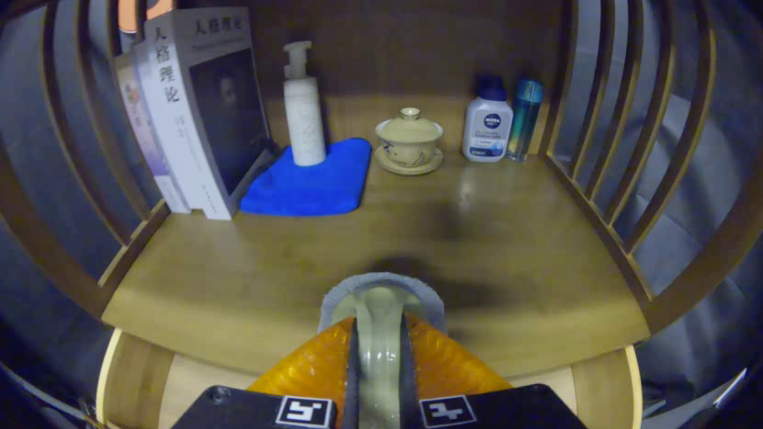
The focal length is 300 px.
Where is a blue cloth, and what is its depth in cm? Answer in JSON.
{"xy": [315, 189], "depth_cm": 30.6}
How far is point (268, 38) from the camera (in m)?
0.301
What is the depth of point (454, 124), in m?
0.378
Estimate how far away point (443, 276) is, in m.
0.228
